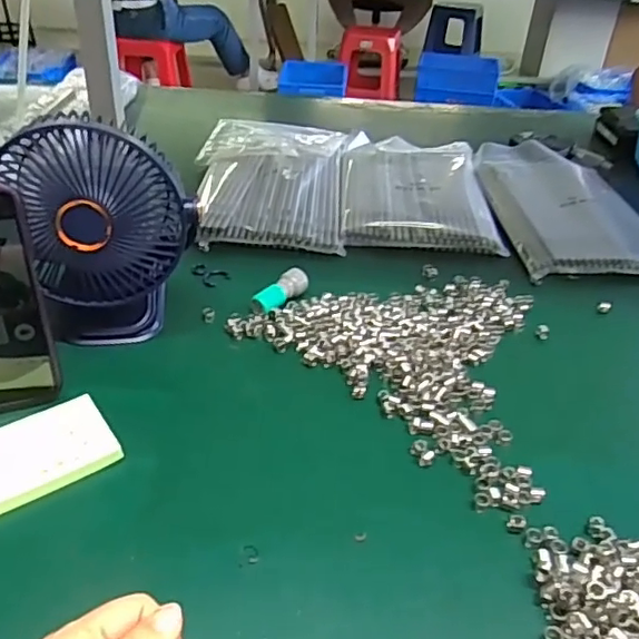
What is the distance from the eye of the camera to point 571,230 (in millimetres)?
734

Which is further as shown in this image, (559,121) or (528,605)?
(559,121)

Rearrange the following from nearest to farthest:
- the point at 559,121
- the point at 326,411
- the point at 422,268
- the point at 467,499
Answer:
the point at 467,499 < the point at 326,411 < the point at 422,268 < the point at 559,121

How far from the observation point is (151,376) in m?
0.520

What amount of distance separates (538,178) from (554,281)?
0.221 meters

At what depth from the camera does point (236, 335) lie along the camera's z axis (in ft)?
1.859

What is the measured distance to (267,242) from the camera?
70.1 cm

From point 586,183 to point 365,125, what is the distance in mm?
406

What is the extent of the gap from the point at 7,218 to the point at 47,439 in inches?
6.02

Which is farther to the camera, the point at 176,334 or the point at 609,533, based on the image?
the point at 176,334

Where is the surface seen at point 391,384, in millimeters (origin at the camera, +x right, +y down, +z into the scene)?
(58, 53, 517)

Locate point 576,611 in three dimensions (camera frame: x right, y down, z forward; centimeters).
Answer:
(14.4, 16.4, 35.7)

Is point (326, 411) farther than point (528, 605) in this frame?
Yes

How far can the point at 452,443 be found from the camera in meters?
0.467

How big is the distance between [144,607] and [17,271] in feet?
0.850

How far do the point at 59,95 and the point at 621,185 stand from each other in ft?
2.985

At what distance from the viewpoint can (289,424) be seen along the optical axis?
494 millimetres

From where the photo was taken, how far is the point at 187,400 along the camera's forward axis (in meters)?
0.502

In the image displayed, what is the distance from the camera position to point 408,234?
2.392ft

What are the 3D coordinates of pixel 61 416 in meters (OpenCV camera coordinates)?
(-0.188, 0.071, 0.464)

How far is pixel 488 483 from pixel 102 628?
0.265m

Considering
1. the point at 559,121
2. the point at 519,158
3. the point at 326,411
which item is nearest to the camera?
the point at 326,411

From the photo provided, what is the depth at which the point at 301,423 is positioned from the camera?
1.624 feet
